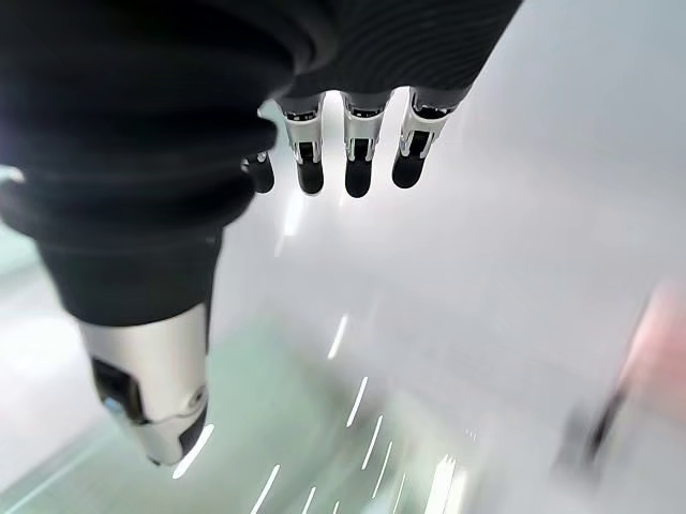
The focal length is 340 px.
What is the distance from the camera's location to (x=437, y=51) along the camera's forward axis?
0.08 metres

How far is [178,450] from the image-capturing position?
9.4 centimetres

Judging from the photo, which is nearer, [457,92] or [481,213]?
[457,92]

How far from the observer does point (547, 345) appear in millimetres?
663

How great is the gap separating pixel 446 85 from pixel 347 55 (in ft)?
0.10

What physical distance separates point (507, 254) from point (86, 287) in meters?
0.90

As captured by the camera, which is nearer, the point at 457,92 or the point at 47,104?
the point at 47,104

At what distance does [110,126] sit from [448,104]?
0.10 meters

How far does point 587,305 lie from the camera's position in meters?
0.69

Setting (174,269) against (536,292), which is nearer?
(174,269)

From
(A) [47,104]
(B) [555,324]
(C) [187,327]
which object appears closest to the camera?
(A) [47,104]

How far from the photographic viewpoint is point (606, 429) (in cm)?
53.6

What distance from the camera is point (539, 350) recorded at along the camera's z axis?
66.2 cm

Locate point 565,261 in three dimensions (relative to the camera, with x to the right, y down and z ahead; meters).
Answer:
(0.540, -0.025, 0.768)

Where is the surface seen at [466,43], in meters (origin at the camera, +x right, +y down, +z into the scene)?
(0.031, -0.051, 0.074)

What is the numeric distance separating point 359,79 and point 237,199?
1.67 inches

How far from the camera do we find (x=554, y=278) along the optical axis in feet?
2.46

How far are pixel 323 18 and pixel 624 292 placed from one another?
0.88 metres

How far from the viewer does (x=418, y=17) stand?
0.222 ft

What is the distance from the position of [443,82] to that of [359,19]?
0.03 m

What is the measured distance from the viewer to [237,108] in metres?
0.06

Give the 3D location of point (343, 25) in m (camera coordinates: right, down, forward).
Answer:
(0.003, -0.049, 0.067)

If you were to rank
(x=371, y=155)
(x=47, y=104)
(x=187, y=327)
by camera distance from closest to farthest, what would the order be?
1. (x=47, y=104)
2. (x=187, y=327)
3. (x=371, y=155)
